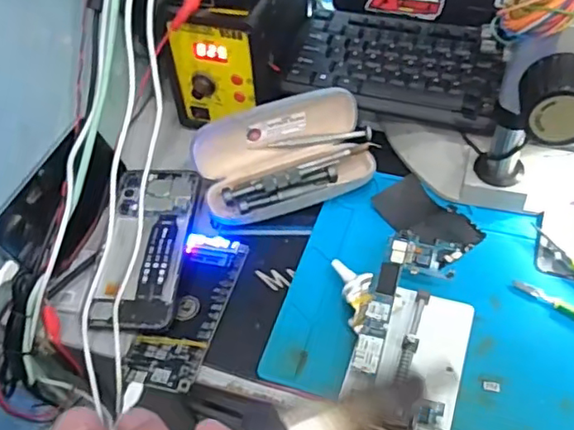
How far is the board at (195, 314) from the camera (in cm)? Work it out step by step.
Endpoints: (218, 236), (152, 388)
Physical size ≈ 13.5 cm
Apparent size = sqrt((218 - 152)^2 + (388 - 236)^2) = 166 px
Focal length ≈ 590 px
Depth = focal length * physical size / apparent size = 590 * 13.5 / 166 = 48.0 cm
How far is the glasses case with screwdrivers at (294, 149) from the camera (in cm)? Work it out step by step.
Endpoints: (205, 199), (375, 144)
Physical size ≈ 16.6 cm
Apparent size = sqrt((375 - 205)^2 + (199 - 144)^2) = 179 px
Depth = focal length * physical size / apparent size = 590 * 16.6 / 179 = 54.7 cm
